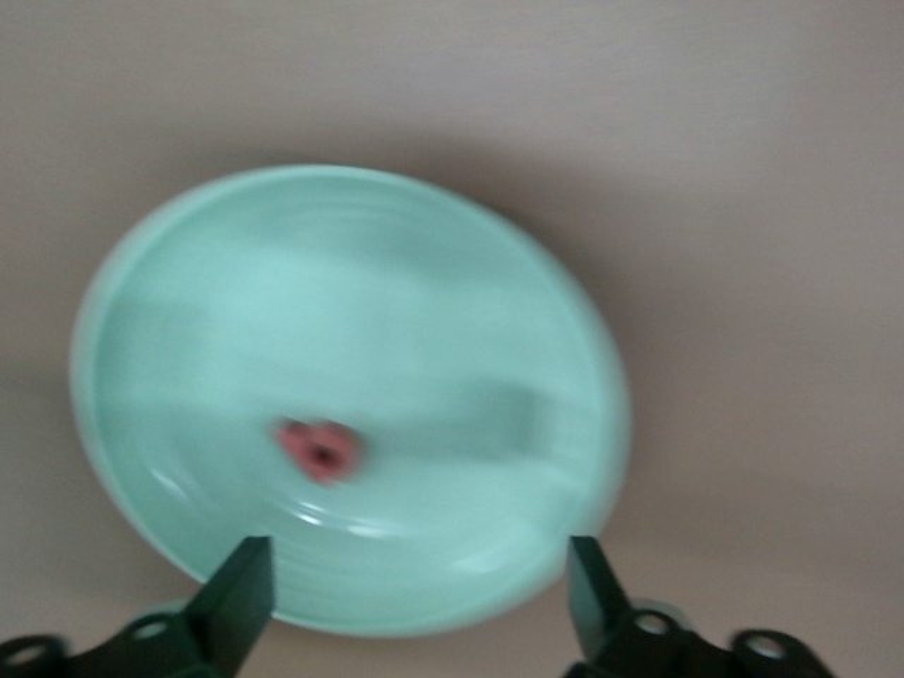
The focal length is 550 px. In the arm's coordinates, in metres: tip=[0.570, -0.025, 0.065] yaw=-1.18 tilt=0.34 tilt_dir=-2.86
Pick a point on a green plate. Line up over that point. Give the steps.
Green plate: pixel (365, 300)
Spot straight below the gripper: (437, 426)
Offset right in the image: about -0.026 m
Offset up in the image: about 0.055 m
Image right, in the arm's axes = (cos(yaw), sin(yaw)) = (cos(-1.18), sin(-1.18)) = (0.381, -0.925)
Image up, in the arm's axes = (-sin(yaw), cos(yaw)) = (0.925, 0.381)
Move = offset right * image right + offset up * image up = -0.026 * (0.381, -0.925) + 0.055 * (0.925, 0.381) = (0.041, 0.045) m
Target = tip + move = (0.570, -0.025) + (0.041, 0.045) = (0.611, 0.020) m
Length of the move = sqrt(0.041^2 + 0.045^2) = 0.061 m
Already lined up (within 0.02 m)? 0.061 >= 0.02, so no
